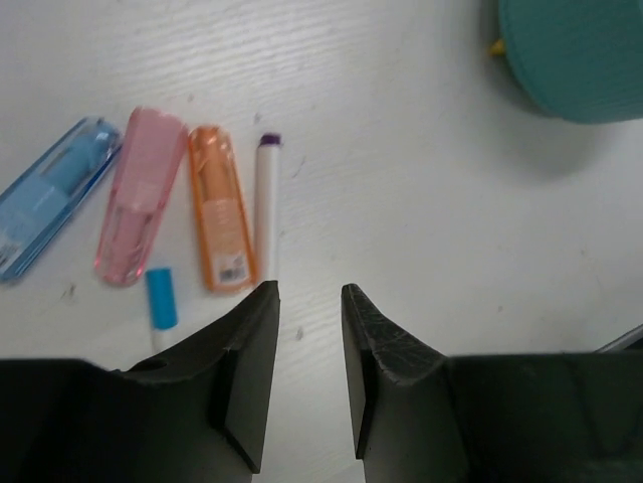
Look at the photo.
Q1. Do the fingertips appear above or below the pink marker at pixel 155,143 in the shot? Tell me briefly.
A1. In the shot, the fingertips are below the pink marker at pixel 155,143.

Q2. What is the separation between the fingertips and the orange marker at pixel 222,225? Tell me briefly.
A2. The distance from the fingertips to the orange marker at pixel 222,225 is 7.3 centimetres.

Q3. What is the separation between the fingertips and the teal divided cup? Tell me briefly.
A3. The distance from the fingertips to the teal divided cup is 19.2 centimetres.

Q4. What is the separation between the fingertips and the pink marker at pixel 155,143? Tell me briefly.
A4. The distance from the fingertips to the pink marker at pixel 155,143 is 10.7 centimetres.

